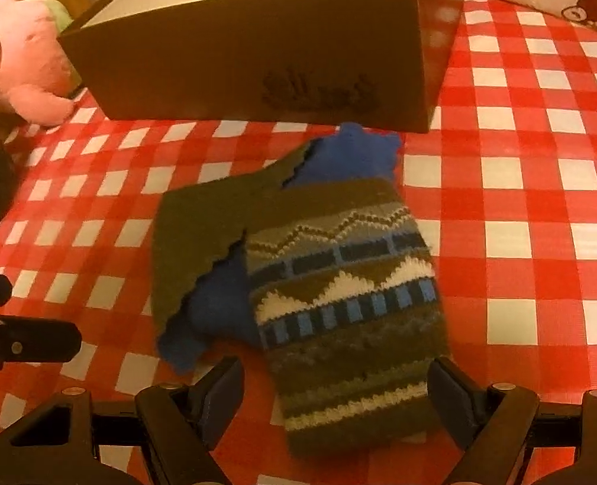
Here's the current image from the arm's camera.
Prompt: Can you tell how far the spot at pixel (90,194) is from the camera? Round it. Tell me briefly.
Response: Around 38 centimeters.

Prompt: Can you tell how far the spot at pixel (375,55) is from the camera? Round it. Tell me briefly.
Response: Around 26 centimeters.

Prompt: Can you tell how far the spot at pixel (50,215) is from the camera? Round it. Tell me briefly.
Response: Around 38 centimeters.

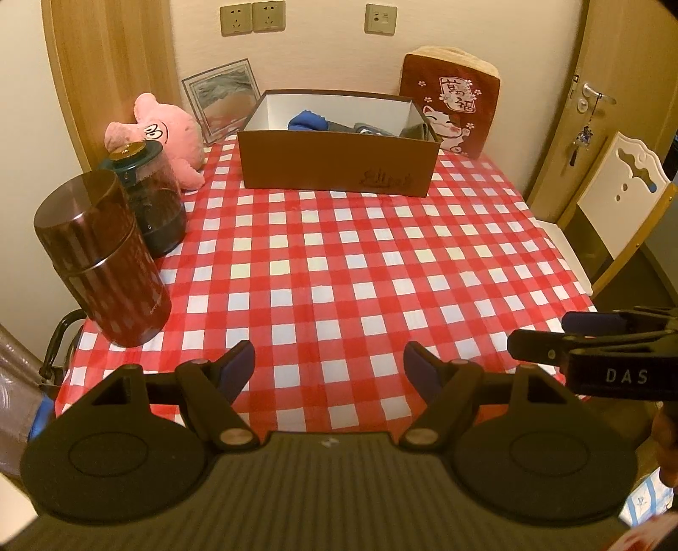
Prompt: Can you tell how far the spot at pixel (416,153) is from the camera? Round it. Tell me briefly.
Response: Around 49 centimeters.

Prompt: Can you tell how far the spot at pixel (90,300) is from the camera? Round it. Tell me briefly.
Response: Around 27 centimeters.

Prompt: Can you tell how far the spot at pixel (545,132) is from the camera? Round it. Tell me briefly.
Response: Around 92 centimeters.

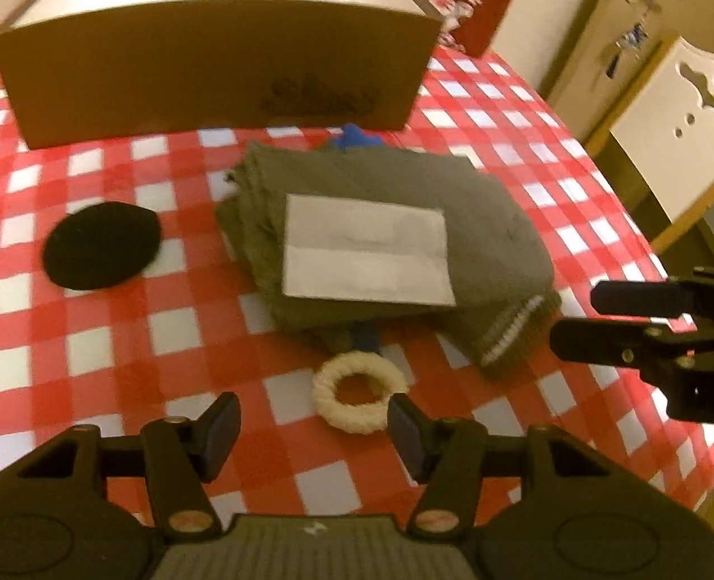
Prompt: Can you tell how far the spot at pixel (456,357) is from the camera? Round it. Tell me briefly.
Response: Around 25 centimeters.

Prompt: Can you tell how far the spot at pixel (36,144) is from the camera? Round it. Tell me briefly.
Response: Around 26 centimeters.

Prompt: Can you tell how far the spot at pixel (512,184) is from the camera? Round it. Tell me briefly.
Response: Around 36 centimeters.

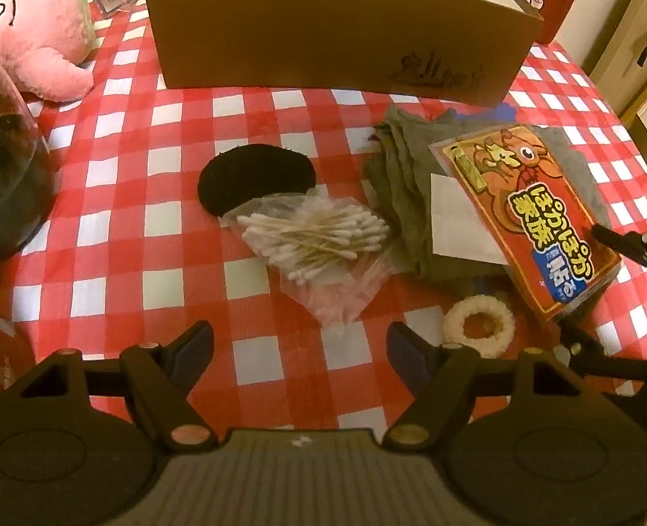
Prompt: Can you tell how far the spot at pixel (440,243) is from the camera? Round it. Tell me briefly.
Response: Around 22 centimeters.

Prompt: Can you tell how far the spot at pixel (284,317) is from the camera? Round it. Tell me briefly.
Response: Around 23 centimeters.

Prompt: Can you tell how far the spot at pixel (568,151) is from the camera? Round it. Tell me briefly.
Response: Around 26 centimeters.

